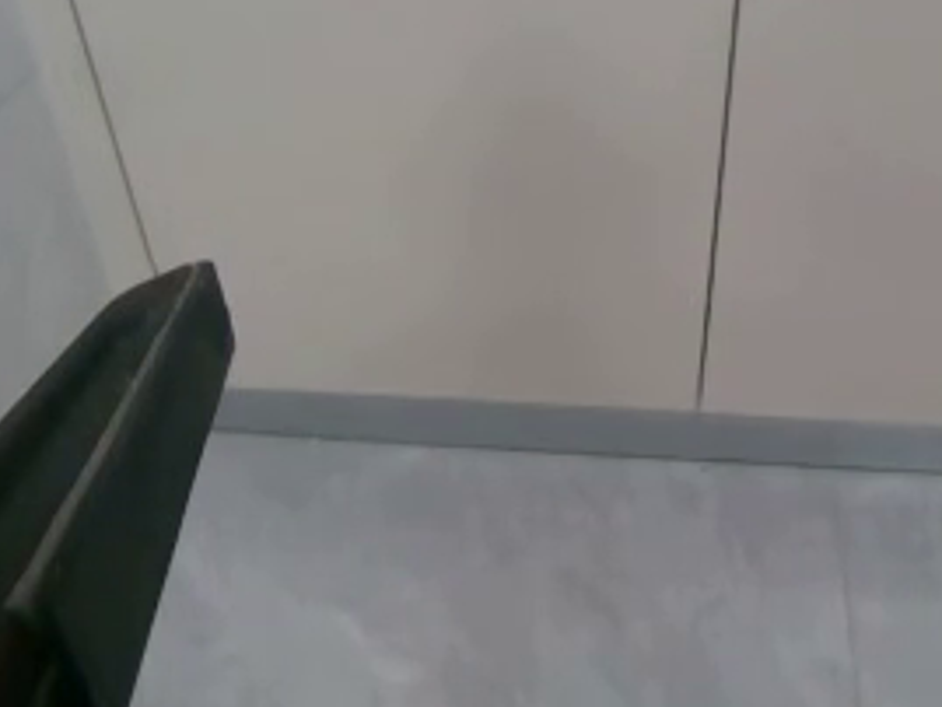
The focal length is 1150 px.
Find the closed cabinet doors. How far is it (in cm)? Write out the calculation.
Pixel: (506, 19)
Edge pixels: (89, 56), (726, 56)
Size in the image = 726 - 89 = 637 px
Real size ≈ 39.0 cm
Distance = focal length * real size / size in the image = 1150 * 39.0 / 637 = 70.4 cm
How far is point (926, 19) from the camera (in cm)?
65.8
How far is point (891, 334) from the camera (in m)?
0.829
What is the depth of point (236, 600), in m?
0.892
